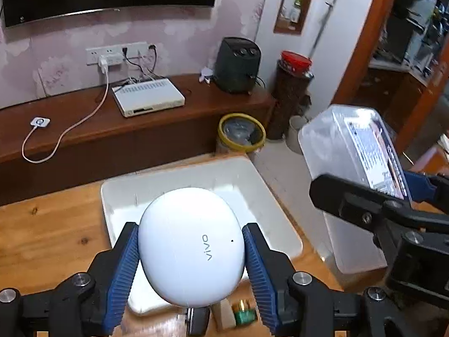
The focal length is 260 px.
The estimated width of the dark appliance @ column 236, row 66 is 0.24 metres.
